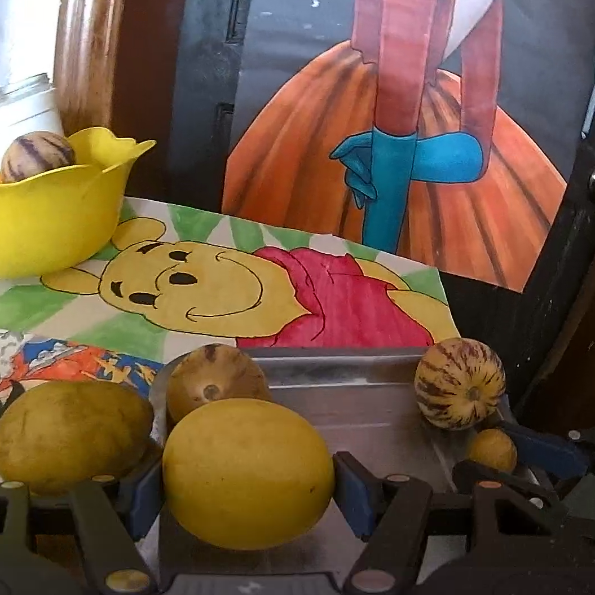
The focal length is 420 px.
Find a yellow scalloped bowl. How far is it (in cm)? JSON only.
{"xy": [27, 221], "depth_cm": 25.0}
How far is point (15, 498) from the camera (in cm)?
8.5
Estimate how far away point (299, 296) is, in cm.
34.8
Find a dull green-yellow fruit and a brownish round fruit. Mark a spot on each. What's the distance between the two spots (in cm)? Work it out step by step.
Dull green-yellow fruit: at (73, 435), depth ≈ 14.4 cm
Brownish round fruit: at (216, 382), depth ≈ 18.8 cm
Difference in the image plane ≈ 5.4 cm
Depth difference = 18.8 − 14.4 = 4.4 cm
Distance = √(difference in the image plane² + depth difference²) = √(5.4² + 4.4²) = 7.0 cm
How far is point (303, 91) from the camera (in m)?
0.531
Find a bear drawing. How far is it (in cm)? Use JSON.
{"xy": [247, 289], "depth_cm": 34.5}
